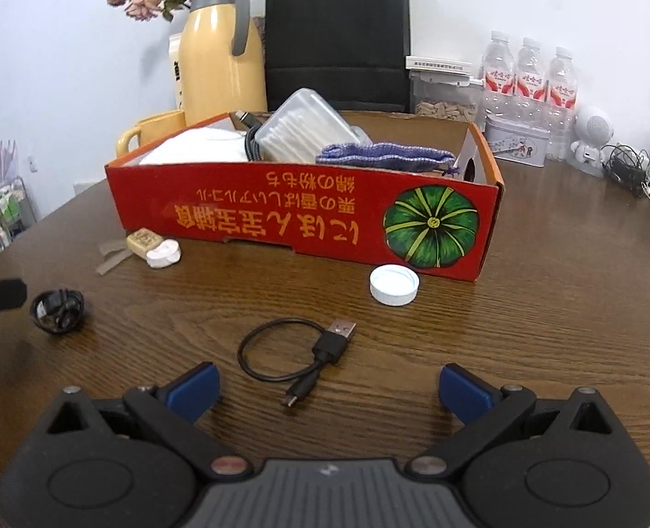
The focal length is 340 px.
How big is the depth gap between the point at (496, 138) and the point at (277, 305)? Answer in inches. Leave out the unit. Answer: 10.4
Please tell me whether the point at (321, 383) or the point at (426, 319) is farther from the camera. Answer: point at (426, 319)
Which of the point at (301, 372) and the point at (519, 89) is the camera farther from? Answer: point at (519, 89)
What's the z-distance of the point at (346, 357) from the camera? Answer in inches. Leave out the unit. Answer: 6.7
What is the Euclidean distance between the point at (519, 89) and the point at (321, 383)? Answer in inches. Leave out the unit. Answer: 23.9
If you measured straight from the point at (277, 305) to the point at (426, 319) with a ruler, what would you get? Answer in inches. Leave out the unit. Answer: 3.5
